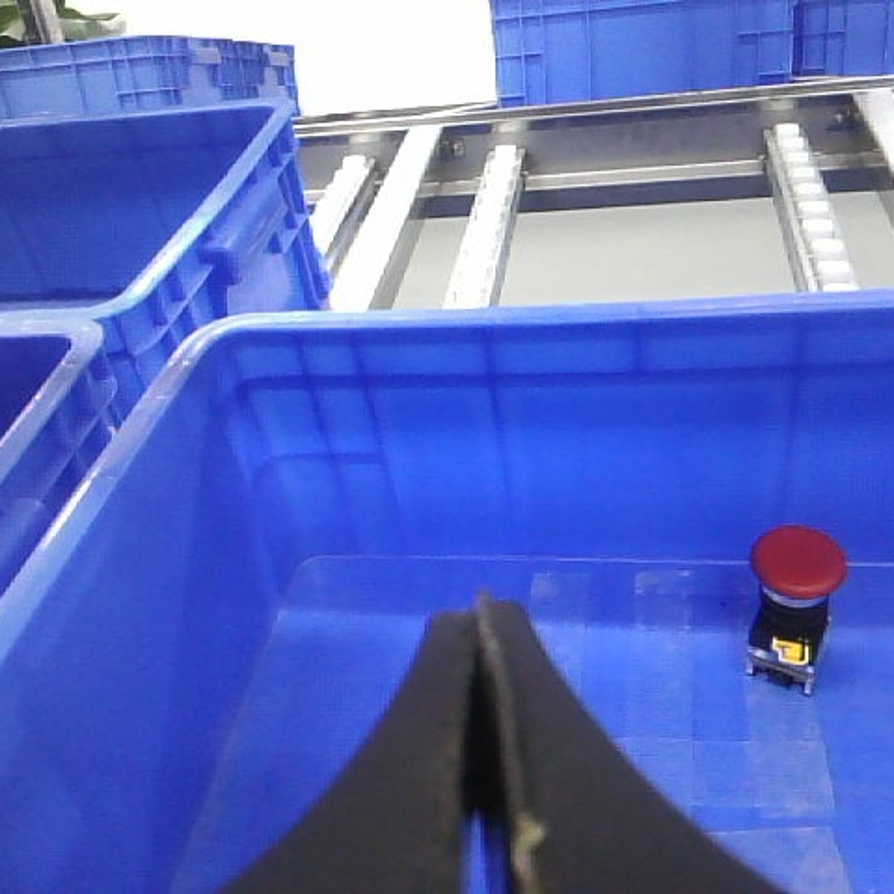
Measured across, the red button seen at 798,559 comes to 3.8 cm.
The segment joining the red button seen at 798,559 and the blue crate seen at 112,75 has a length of 143.7 cm.
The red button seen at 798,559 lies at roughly 39.8 cm from the camera.
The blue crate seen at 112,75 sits 148.6 cm from the camera.
